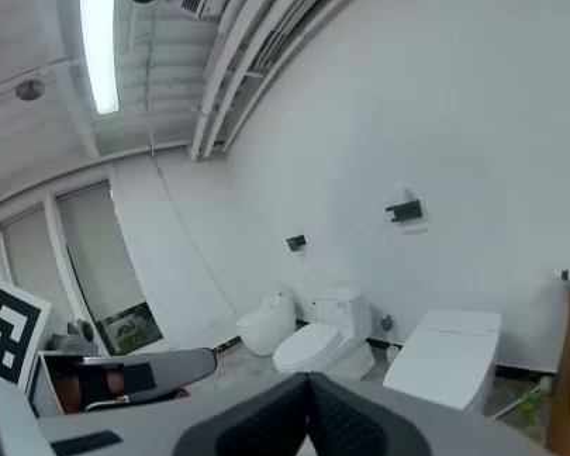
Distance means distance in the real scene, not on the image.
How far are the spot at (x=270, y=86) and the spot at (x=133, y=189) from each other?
1.96 m.

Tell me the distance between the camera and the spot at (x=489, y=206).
0.74 m.

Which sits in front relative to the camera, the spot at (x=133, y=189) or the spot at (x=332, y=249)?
The spot at (x=332, y=249).

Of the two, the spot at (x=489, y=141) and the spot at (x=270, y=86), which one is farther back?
The spot at (x=270, y=86).

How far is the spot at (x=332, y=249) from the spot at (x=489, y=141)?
1.27 m.

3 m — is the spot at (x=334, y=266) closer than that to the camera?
Yes.

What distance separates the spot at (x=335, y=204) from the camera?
1.58 m.

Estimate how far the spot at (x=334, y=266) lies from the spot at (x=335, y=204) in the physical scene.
0.53 m.

